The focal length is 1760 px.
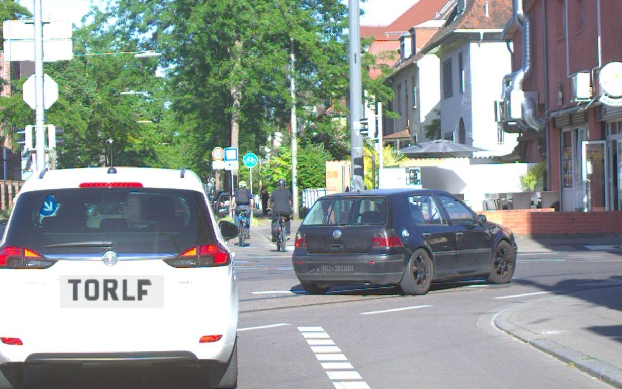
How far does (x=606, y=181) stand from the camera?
47398mm

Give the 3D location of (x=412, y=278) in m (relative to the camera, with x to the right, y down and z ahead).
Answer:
(1.28, 1.05, 22.33)

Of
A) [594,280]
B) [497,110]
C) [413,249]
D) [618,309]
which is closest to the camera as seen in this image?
[618,309]

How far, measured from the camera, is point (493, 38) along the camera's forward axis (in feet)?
226

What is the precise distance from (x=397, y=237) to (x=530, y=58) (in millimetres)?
37051

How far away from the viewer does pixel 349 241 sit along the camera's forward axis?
882 inches

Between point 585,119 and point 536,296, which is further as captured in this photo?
point 585,119

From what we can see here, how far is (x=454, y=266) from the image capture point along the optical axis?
76.6 ft

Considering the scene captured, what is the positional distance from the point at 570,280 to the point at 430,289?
3.40 metres

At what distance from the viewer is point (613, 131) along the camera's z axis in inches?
1861

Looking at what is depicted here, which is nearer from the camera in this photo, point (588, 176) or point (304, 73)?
point (588, 176)

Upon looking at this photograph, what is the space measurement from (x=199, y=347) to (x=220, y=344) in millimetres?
172

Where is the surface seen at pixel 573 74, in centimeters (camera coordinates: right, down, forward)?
(770, -349, 5189)

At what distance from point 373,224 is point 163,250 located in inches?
422

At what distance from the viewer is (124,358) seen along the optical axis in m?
11.6

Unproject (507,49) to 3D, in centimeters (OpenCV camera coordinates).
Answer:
(764, -561, 6878)

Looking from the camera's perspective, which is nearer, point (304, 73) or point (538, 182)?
point (538, 182)

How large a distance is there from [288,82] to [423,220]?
55.8 meters

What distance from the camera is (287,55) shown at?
3023 inches

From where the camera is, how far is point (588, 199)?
168 feet

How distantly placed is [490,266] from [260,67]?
54.2 m

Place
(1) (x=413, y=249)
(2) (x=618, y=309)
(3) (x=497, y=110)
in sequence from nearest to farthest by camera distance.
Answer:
1. (2) (x=618, y=309)
2. (1) (x=413, y=249)
3. (3) (x=497, y=110)

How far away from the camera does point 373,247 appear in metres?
22.2
